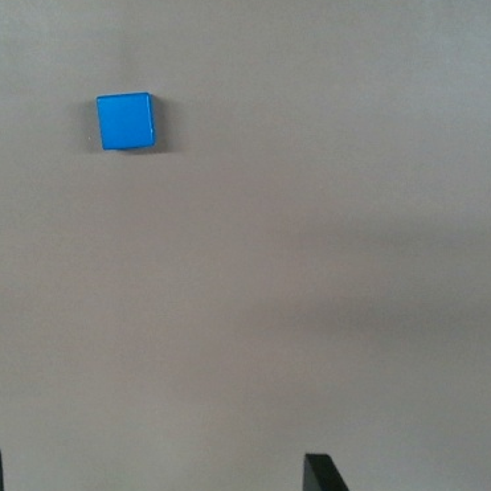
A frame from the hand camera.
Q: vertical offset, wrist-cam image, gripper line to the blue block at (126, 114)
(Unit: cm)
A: 17.6 cm up
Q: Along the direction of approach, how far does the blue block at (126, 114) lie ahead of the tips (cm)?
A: 34.0 cm
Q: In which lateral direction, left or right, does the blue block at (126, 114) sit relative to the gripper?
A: left
